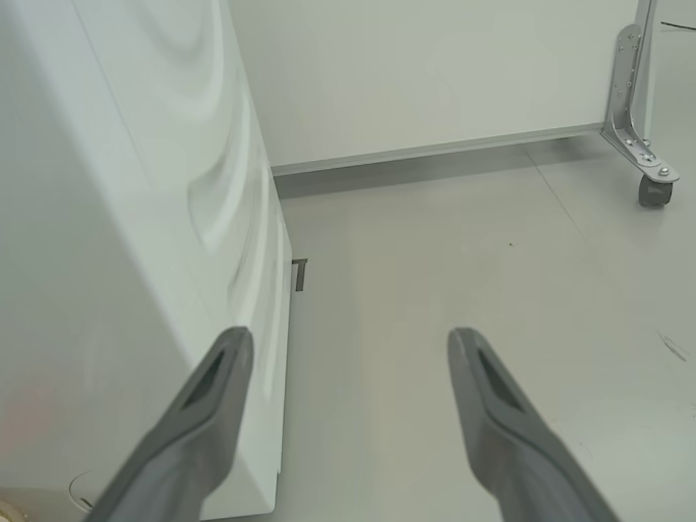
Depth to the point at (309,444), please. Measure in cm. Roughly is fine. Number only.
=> 53
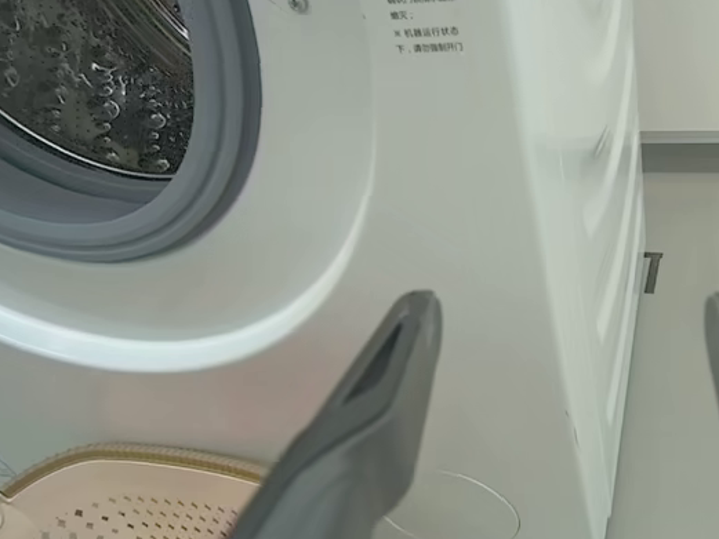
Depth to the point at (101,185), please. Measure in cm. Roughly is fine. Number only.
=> 52
